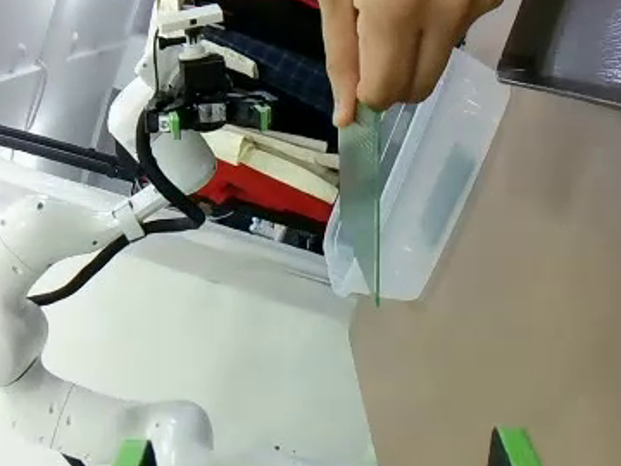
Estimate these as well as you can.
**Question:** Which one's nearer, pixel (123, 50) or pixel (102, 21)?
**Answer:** pixel (102, 21)

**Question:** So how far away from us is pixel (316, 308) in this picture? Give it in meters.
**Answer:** 2.09

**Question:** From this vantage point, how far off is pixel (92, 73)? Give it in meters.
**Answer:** 5.19

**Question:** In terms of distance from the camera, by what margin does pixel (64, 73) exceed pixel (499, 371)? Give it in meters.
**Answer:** 3.99

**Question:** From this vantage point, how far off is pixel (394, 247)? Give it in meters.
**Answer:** 0.70

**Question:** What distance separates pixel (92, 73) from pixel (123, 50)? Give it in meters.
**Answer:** 0.90

